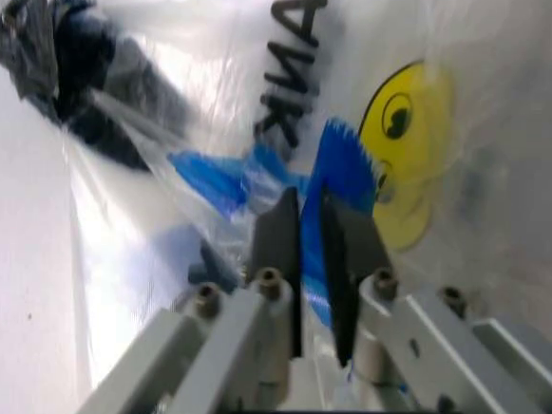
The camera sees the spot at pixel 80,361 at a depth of 0.214m.
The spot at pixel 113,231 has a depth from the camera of 0.185m.
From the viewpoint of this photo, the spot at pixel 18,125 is 0.212m away.
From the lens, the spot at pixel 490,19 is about 0.202m away.
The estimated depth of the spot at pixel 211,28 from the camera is 0.208m.
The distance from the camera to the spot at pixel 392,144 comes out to 0.211m.
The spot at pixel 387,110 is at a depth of 0.209m.
